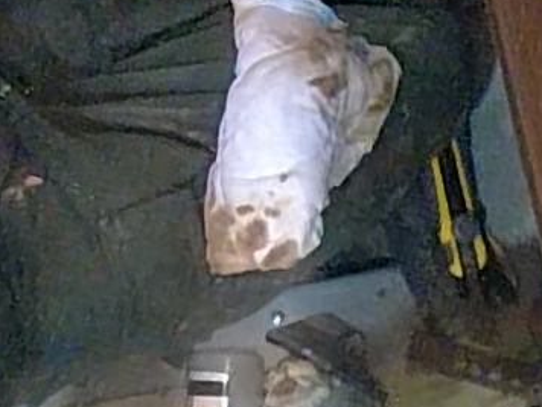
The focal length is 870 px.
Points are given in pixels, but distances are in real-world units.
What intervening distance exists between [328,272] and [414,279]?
0.063m

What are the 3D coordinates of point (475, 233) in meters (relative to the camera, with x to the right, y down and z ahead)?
(0.147, 0.022, 0.623)

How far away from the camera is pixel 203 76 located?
21.31 inches

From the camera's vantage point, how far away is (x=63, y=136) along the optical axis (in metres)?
0.516

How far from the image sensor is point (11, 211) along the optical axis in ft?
1.613

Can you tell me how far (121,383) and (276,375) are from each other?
0.112m

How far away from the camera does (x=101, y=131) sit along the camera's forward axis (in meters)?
0.524

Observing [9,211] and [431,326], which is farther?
[431,326]

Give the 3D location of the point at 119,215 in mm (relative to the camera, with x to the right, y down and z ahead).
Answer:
(-86, 7, 496)

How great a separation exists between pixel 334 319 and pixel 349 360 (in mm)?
31

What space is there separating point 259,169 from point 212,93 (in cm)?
7.8

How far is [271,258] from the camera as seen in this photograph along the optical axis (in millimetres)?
469

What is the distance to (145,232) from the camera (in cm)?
50.3

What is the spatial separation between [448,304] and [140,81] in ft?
0.893

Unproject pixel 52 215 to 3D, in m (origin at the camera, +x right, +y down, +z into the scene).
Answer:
(-0.123, 0.007, 0.494)

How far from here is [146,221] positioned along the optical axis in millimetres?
501

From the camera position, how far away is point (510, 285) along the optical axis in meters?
0.626

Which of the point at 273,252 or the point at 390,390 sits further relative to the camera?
the point at 390,390

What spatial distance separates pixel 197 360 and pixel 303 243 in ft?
0.560

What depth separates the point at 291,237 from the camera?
46.8 cm
